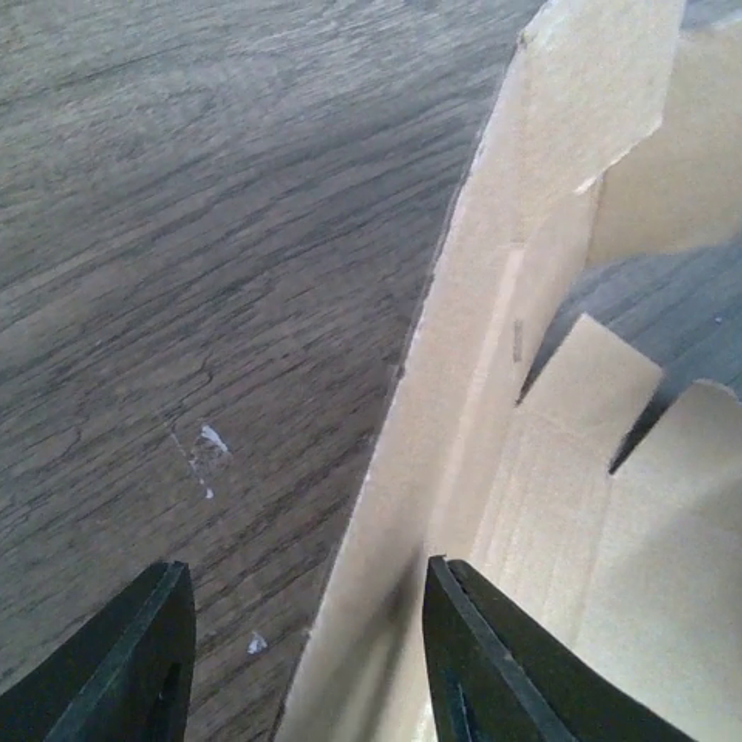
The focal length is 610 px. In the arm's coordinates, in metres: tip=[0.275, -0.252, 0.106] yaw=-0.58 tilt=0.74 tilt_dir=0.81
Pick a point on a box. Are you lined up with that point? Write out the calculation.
Box: at (699, 495)
Where the gripper would land if lowered vertically: (259, 577)
Error right in the picture ≈ 0.153 m
Error up in the picture ≈ 0.026 m
Picture right, in the arm's axes = (cos(yaw), sin(yaw)) = (cos(-0.58), sin(-0.58)) = (0.836, -0.548)
Picture up, in the arm's axes = (-sin(yaw), cos(yaw)) = (0.548, 0.836)
Move = error right × picture right + error up × picture up = 0.153 × (0.836, -0.548) + 0.026 × (0.548, 0.836) = (0.142, -0.062) m
Goal = tip + move = (0.275, -0.252) + (0.142, -0.062) = (0.417, -0.314) m
Distance to move = √(0.142² + (-0.062)²) = 0.155 m
Lined up (within 0.02 m)? 0.155 ≥ 0.02, so no
